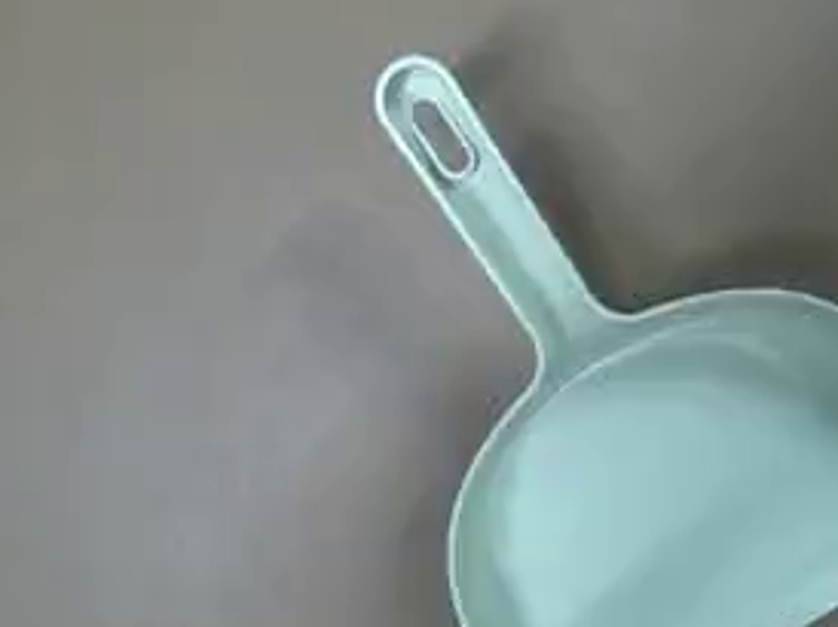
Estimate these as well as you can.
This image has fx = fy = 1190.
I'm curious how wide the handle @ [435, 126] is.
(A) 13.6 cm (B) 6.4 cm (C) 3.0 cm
(C)

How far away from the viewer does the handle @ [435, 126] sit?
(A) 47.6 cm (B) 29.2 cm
(A)

